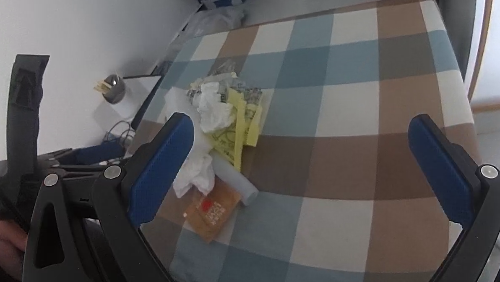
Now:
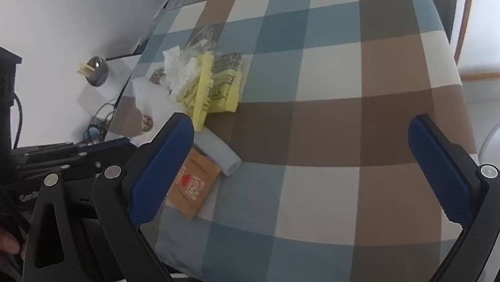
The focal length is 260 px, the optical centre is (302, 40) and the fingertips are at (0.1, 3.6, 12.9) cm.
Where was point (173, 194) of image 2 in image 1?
[192, 217]
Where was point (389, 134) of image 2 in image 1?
[402, 170]
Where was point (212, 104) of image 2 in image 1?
[233, 137]
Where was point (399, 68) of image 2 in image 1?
[415, 107]
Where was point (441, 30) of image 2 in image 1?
[456, 69]
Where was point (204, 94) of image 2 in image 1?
[227, 128]
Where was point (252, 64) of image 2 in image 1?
[273, 99]
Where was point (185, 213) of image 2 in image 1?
[204, 237]
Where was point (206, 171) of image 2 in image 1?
[227, 199]
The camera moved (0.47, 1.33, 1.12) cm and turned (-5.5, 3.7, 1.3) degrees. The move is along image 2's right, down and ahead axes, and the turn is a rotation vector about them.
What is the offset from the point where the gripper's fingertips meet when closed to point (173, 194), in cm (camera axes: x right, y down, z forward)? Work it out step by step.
Match in image 1: (192, 217)
Lens distortion: too large to triangulate
Depth by eye: about 20.1 cm
Right of the camera: about -12.8 cm
Down from the camera: about 15.2 cm
Offset = (right, down, depth) - fingertips = (-12.8, 15.2, 20.1) - (0.1, 3.6, 12.9) = (-12.9, 11.6, 7.2) cm
Between the fingers? no
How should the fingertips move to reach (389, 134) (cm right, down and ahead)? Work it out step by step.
Match in image 1: (402, 170)
Lens distortion: too large to triangulate
Depth by eye: about 19.1 cm
Right of the camera: about 7.0 cm
Down from the camera: about 7.6 cm
Offset = (right, down, depth) - fingertips = (7.0, 7.6, 19.1) - (0.1, 3.6, 12.9) = (6.9, 4.0, 6.2) cm
Between the fingers? no
